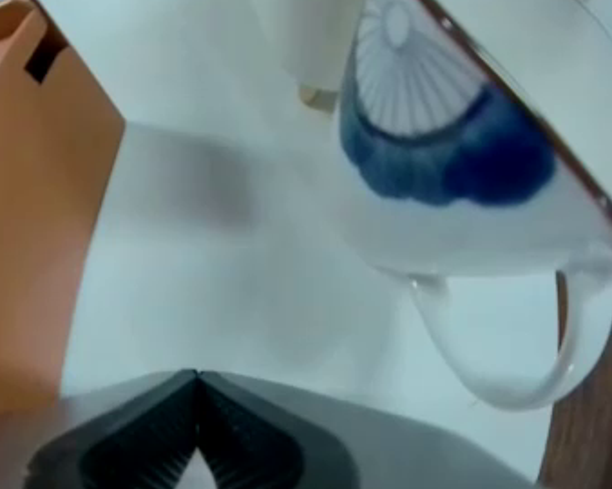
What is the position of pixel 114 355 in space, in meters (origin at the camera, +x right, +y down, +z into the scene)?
(-0.078, 0.050, 0.092)

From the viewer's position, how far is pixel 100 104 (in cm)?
9.3

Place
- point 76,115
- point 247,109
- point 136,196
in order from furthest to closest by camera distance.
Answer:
point 247,109
point 136,196
point 76,115

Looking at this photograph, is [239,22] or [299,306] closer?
[299,306]

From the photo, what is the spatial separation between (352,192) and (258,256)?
0.174ft

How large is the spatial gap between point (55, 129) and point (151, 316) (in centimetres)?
8.8

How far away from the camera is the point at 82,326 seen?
0.091m

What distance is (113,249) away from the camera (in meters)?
0.102

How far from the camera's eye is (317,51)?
97mm

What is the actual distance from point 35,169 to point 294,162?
11.0 cm

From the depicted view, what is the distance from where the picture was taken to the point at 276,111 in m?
0.134

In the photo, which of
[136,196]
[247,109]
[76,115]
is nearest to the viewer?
[76,115]

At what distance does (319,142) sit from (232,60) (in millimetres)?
73

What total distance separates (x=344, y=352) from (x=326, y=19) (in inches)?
4.89

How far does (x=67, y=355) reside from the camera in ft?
0.284

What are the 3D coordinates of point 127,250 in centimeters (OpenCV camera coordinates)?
(-7.8, 0.3, 10.3)

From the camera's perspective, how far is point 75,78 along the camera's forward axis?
7.4 centimetres

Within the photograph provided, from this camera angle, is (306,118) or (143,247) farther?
(306,118)

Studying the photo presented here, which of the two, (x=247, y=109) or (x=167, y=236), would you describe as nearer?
(x=167, y=236)

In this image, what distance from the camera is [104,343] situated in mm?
92

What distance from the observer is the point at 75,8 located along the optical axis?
0.132m

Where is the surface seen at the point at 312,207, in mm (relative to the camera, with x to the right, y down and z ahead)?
(3, -16, 124)

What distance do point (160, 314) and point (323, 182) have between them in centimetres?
9.4
